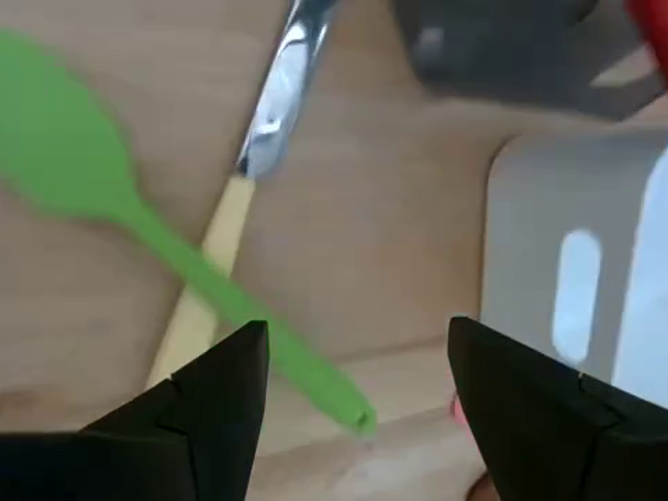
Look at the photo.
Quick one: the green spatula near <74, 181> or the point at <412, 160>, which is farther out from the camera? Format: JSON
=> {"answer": "point at <412, 160>"}
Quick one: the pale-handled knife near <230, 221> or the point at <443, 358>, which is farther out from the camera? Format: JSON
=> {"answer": "point at <443, 358>"}
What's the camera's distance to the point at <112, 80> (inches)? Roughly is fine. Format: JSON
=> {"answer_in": 6}
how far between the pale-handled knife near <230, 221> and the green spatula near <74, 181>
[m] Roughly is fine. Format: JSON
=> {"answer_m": 0.06}
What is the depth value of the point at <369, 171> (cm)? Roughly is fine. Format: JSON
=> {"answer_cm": 20}
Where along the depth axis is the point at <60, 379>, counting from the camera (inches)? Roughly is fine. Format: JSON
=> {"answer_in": 7}
